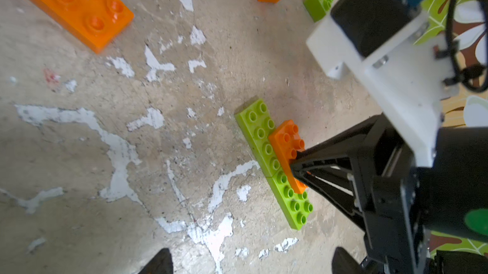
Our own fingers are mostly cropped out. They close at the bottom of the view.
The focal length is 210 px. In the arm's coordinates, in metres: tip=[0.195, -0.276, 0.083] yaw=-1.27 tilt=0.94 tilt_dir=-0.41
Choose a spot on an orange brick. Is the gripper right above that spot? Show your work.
Orange brick: pixel (286, 141)
Spot straight below the gripper: (185, 233)
Offset right in the picture ~ 0.085 m
Offset up in the picture ~ 0.069 m
Picture right, in the arm's axes = (cos(yaw), sin(yaw)) = (cos(-1.27), sin(-1.27)) = (0.296, -0.955)
Picture up, in the arm's axes = (-sin(yaw), cos(yaw)) = (0.955, 0.296)
Move = offset right * picture right + offset up * picture up = 0.085 * (0.296, -0.955) + 0.069 * (0.955, 0.296) = (0.091, -0.061) m
Target = tip + move = (0.195, -0.276) + (0.091, -0.061) = (0.286, -0.337) m
Length of the move = sqrt(0.091**2 + (-0.061)**2) = 0.110 m
Lined up (within 0.02 m)? 0.110 >= 0.02, so no
